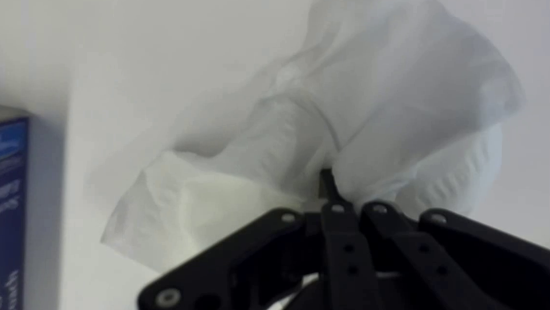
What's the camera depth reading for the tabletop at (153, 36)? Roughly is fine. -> 16 cm
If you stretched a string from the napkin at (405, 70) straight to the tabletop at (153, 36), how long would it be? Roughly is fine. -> 11 cm
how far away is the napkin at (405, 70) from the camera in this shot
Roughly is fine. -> 15 cm
